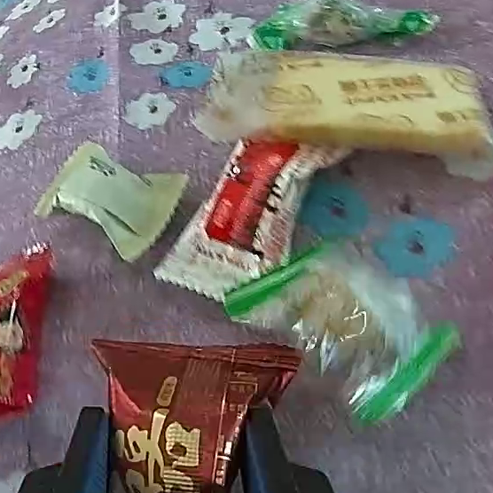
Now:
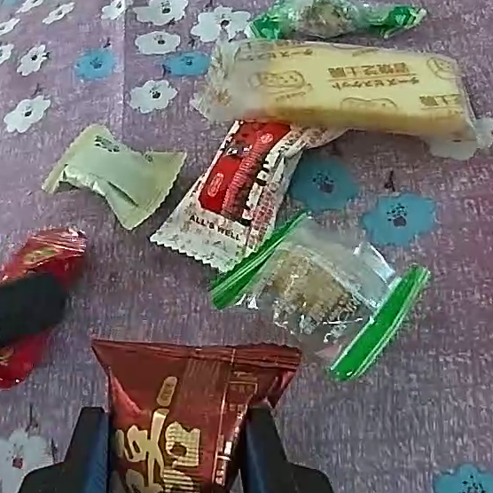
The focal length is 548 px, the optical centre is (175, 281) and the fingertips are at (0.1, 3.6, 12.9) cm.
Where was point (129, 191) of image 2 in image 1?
[128, 218]
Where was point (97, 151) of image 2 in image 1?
[92, 173]
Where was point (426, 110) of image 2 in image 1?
[443, 127]
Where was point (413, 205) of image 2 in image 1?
[430, 230]
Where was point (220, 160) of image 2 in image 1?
[225, 185]
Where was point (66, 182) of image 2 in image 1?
[60, 207]
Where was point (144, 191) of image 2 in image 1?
[144, 217]
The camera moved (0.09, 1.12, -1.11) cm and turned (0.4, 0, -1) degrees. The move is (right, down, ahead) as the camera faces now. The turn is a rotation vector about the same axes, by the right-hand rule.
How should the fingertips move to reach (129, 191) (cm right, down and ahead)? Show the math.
In image 1: (128, 218)
Lens distortion: small
Without the rotation = (128, 218) rotated by (-0.4, 0, 1) degrees = (129, 221)
Disparity in y = 221 - 191 = 30 px
Pixels from centre = 221 - 281 = -60 px
Depth = (focal length * move down - pixels from centre * move ahead) / disparity = (548 * 1.12 - (-60) * (-1.11)) / 30 = (613.76 - 66.6) / 30 = 547.16 / 30 = 18.2 cm
Right of the camera = (x - centre x) * depth / focal length = (129 - 175) * 18.2 / 548 = -1.5 cm
Down from the camera = (y - centre y) * depth / focal length = (191 - 281) * 18.2 / 548 = -3.0 cm
Offset = (right, down, depth) - fingertips = (-1.5, -3.0, 18.2) - (0.1, 3.6, 12.9) = (-1.6, -6.6, 5.3) cm
Between the fingers? no
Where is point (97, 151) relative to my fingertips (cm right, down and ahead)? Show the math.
In image 1: (92, 173)
Lens distortion: small
Without the rotation = (92, 173) rotated by (-0.4, 0, 1) degrees = (94, 176)
Disparity in y = 176 - 151 = 25 px
Pixels from centre = 176 - 281 = -105 px
Depth = (focal length * move down - pixels from centre * move ahead) / disparity = (548 * 1.12 - (-105) * (-1.11)) / 25 = (613.76 - 116.55) / 25 = 497.21 / 25 = 19.9 cm
Right of the camera: about -2.9 cm
Down from the camera: about -4.9 cm
Offset = (right, down, depth) - fingertips = (-2.9, -4.9, 19.9) - (0.1, 3.6, 12.9) = (-3.0, -8.5, 7.0) cm
Between the fingers? no
